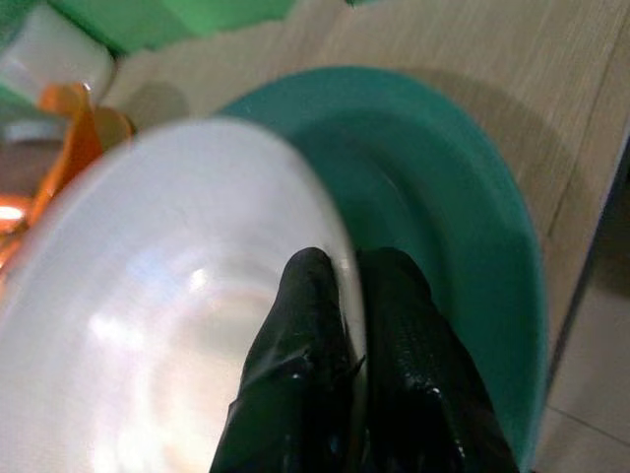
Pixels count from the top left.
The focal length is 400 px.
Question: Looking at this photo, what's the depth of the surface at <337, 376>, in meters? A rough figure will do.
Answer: 0.06 meters.

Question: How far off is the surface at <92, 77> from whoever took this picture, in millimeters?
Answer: 421 millimeters.

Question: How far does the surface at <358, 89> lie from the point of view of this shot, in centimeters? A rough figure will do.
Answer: 17 centimeters.

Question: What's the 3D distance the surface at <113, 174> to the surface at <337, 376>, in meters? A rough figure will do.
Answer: 0.11 meters.

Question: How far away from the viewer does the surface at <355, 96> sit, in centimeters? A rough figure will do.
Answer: 16 centimeters.

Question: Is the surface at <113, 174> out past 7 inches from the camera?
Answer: No.

